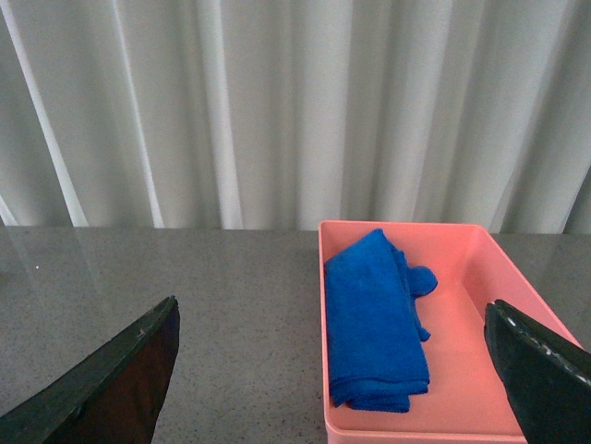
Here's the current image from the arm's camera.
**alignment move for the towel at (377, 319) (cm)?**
right by 8.4 cm, down by 23.3 cm

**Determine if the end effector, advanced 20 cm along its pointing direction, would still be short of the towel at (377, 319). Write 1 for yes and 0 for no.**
1

